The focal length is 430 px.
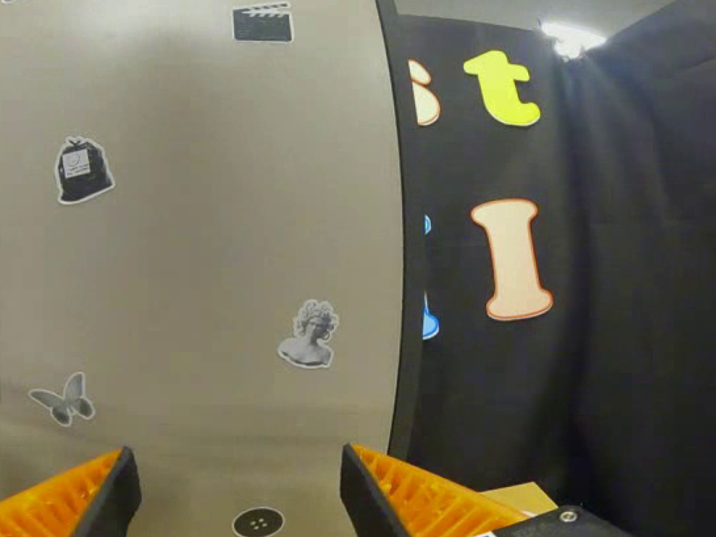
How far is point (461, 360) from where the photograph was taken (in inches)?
34.07

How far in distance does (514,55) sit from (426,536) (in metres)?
1.34

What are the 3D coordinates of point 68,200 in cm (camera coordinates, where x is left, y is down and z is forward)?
(14.4, -4.1, 17.2)

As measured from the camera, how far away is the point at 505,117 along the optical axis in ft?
3.32

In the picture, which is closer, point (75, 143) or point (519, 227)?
point (75, 143)

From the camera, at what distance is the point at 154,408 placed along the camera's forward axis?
0.610ft

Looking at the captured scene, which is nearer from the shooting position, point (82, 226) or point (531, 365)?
point (82, 226)

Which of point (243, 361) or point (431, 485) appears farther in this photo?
point (243, 361)

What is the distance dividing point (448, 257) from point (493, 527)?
846 millimetres

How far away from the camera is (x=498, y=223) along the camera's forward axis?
942 millimetres

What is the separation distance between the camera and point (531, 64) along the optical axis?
41.46 inches

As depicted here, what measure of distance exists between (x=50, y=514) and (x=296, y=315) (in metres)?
0.15

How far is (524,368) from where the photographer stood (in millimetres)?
873

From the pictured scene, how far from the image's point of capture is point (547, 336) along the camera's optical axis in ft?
2.91

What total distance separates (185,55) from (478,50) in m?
1.16

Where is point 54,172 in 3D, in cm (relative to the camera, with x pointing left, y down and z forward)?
(15.4, -5.9, 16.9)

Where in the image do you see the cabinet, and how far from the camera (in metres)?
[180, 244], 0.190 metres

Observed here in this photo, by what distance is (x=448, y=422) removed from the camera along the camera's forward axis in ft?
2.75
